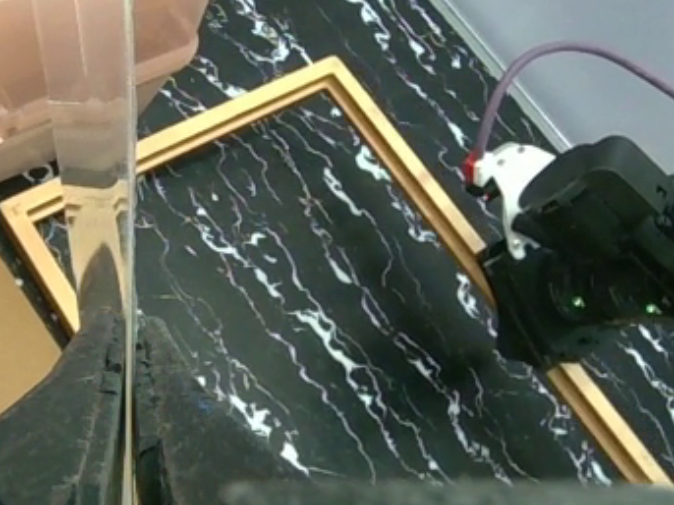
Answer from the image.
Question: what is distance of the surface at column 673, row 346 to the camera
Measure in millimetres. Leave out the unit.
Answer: 893

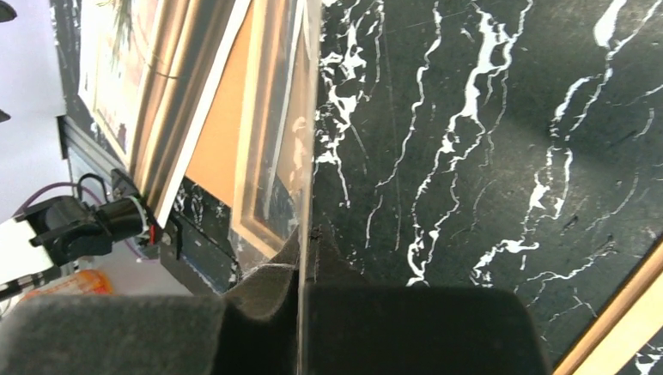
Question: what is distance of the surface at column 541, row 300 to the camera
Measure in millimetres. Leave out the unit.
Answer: 249

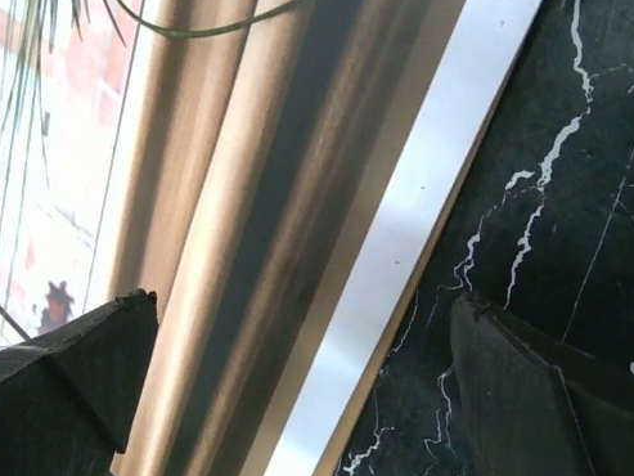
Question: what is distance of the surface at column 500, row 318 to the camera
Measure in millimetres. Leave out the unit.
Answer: 117

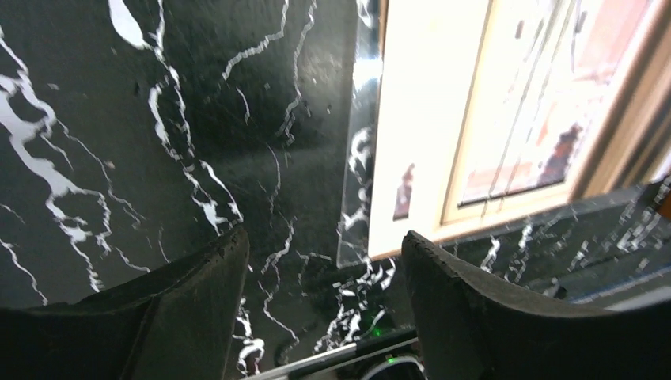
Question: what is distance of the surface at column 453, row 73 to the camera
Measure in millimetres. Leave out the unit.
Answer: 181

